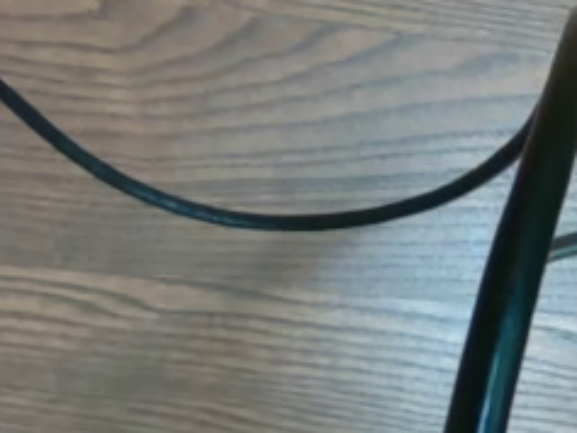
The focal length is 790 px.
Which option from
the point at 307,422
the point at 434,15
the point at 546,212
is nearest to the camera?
the point at 546,212

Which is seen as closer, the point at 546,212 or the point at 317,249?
the point at 546,212

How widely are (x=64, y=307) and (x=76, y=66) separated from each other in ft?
0.342

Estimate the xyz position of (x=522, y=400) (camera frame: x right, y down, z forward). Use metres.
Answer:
(0.104, 0.082, 0.337)

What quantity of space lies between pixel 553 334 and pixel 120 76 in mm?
222

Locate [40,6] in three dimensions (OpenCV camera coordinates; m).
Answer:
(-0.104, -0.090, 0.376)

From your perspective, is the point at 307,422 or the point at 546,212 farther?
the point at 307,422

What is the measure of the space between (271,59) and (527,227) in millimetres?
298

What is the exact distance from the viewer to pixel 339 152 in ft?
1.175

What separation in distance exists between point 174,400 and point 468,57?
201 millimetres

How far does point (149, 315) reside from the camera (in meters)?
0.353

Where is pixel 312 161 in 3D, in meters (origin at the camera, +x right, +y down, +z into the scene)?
(0.012, -0.024, 0.358)

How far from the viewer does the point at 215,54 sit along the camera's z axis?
14.49 inches

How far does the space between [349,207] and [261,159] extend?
0.044m

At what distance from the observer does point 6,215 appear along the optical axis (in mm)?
363

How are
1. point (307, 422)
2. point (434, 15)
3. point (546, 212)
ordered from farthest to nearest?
point (434, 15), point (307, 422), point (546, 212)

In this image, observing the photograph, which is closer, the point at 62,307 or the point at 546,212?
the point at 546,212

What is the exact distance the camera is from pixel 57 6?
376mm

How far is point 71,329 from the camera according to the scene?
13.96 inches

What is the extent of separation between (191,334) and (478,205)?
5.44 inches

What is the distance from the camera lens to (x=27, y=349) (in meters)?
0.355

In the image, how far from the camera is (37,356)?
0.354 meters

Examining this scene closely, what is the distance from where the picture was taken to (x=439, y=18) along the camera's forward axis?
364mm
